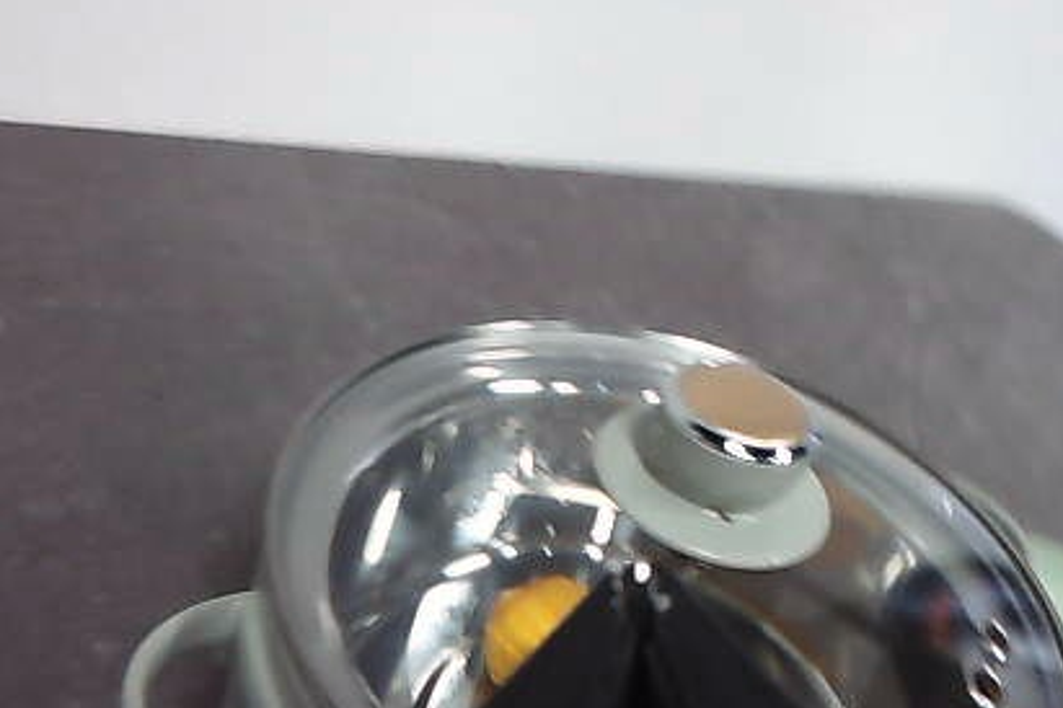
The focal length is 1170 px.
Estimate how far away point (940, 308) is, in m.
0.875
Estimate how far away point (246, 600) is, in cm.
30.4
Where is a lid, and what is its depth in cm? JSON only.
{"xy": [500, 456], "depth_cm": 40.7}
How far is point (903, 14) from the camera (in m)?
0.974
